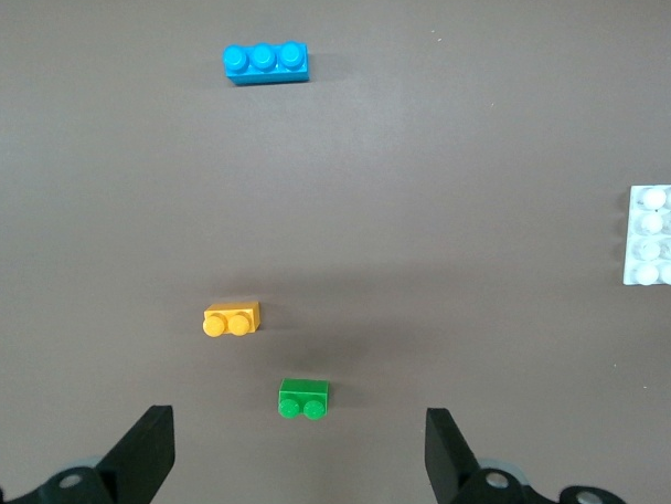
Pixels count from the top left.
### How far apart sideways are the gripper tips and the yellow block, and in what direction?
[a] 0.118 m right
[b] 0.118 m left
[b]

### Tool tip moves 0.3 m along its heading. Still short of the yellow block afterwards?
[a] Yes
[b] No
[a]

### How far are the pincers' tips from the green two-stud brick?
[a] 0.085 m
[b] 0.403 m
[c] 0.877 m
[d] 0.185 m
[b]

